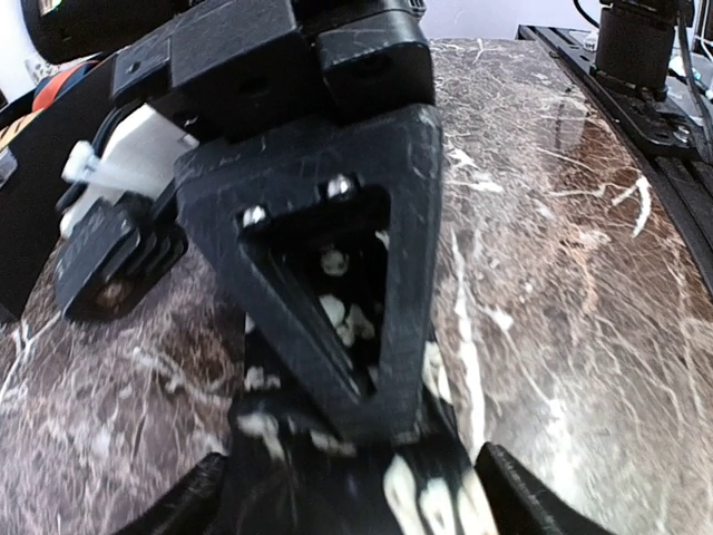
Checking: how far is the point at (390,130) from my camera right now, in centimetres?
7.4cm

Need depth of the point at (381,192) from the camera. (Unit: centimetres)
8.0cm

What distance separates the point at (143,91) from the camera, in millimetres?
67mm

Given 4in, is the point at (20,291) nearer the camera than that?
no

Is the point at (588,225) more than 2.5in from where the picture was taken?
yes

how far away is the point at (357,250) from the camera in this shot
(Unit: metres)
0.108m

